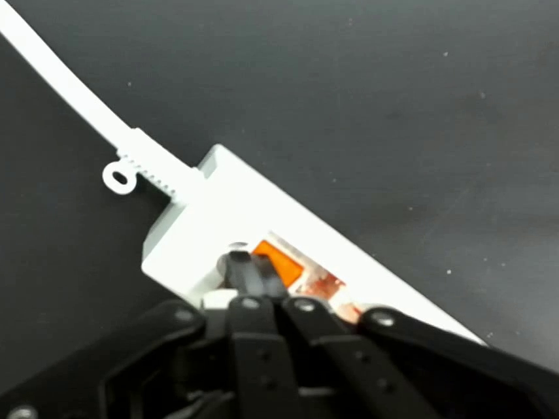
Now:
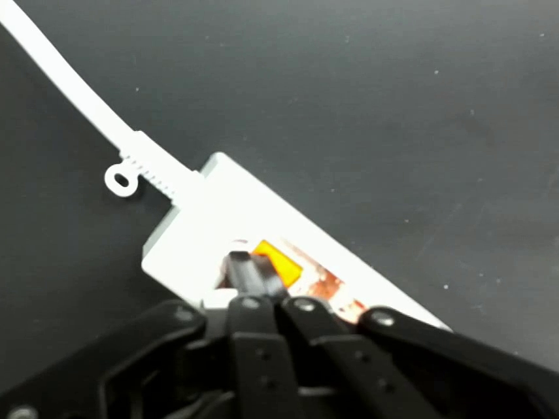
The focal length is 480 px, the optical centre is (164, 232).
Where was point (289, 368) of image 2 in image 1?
on the gripper
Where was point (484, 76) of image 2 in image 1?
[496, 56]
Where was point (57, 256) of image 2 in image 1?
[59, 251]
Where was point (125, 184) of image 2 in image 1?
[124, 181]
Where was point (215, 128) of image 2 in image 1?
[213, 119]
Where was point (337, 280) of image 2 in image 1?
[337, 281]
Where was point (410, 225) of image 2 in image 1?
[414, 212]
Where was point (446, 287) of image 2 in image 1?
[449, 272]
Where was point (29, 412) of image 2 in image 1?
on the gripper
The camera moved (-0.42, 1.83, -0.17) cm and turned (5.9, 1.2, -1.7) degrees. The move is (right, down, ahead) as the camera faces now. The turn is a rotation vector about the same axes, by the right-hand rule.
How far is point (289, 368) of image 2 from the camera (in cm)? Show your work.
Same point in image 1: it moves with the camera, so can't triangulate
Depth ≈ 9.4 cm
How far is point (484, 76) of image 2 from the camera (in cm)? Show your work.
Same point in image 1: (496, 56)
Lens distortion: small
Corrected for the turn = (496, 56) rotated by (-5.9, -1.2, 1.7) degrees = (476, 121)
Disparity in y = 121 − 76 = 45 px
Pixels from centre = 121 − 232 = -111 px
Depth = (focal length × move down − pixels from centre × move ahead) ÷ disparity = (480 × 1.83 − (-111) × (-0.17)) ÷ 45 = (878.4 − 18.87) ÷ 45 = 859.53 ÷ 45 = 19.1 cm
